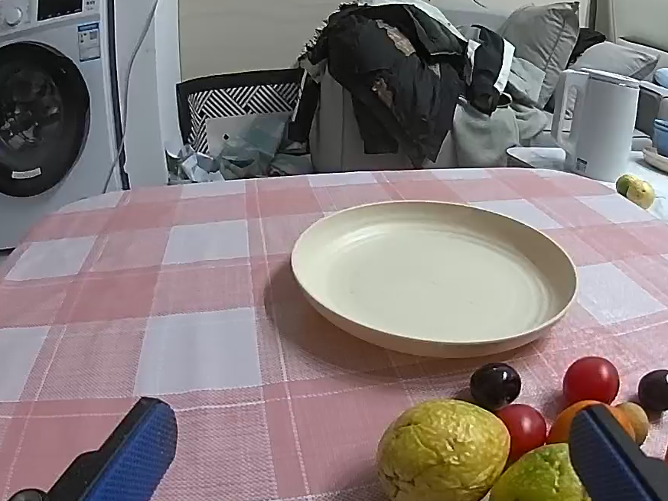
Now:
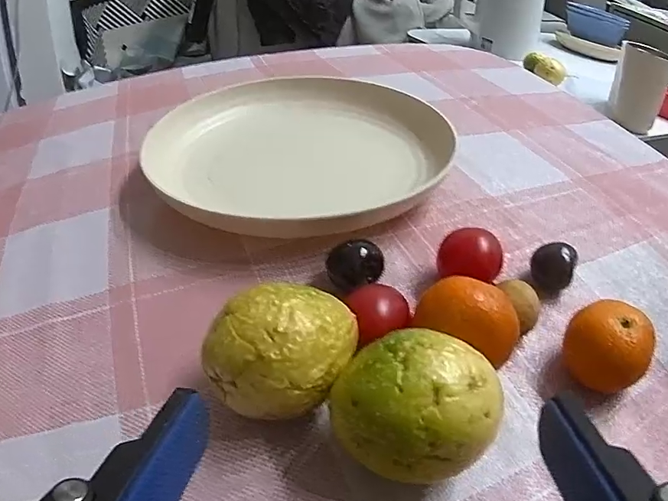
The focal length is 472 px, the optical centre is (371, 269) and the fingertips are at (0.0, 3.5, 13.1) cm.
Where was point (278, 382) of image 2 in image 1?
[452, 482]
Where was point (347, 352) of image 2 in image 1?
[504, 461]
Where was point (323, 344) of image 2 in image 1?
[489, 453]
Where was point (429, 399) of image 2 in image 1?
[578, 499]
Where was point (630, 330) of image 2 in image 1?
out of view
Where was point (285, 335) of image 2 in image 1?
[463, 445]
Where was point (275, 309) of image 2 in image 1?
[454, 423]
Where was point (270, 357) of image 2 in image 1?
[449, 462]
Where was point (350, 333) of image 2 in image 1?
[507, 444]
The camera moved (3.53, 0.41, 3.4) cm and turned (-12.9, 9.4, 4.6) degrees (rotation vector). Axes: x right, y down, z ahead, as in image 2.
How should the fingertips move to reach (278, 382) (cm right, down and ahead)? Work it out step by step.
In image 1: (452, 482)
Lens distortion: too large to triangulate
Depth by eye ≈ 14.2 cm
Right of the camera = (x − centre x) × depth / focal length = (278 − 371) × 14.2 / 472 = -2.8 cm
Down from the camera = (y − centre y) × depth / focal length = (382 − 269) × 14.2 / 472 = 3.4 cm
From the fingertips = (right, down, depth) − fingertips = (-2.8, 3.4, 14.2) − (0.0, 3.5, 13.1) = (-2.8, -0.1, 1.1) cm
Would closing now pinch that exact spot? maybe
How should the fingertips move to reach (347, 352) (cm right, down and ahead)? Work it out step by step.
In image 1: (504, 461)
Lens distortion: too large to triangulate
Depth by eye ≈ 15.8 cm
Right of the camera = (x − centre x) × depth / focal length = (347 − 371) × 15.8 / 472 = -0.8 cm
Down from the camera = (y − centre y) × depth / focal length = (352 − 269) × 15.8 / 472 = 2.8 cm
From the fingertips = (right, down, depth) − fingertips = (-0.8, 2.8, 15.8) − (0.0, 3.5, 13.1) = (-0.8, -0.7, 2.7) cm
Would closing now pinch that exact spot? no
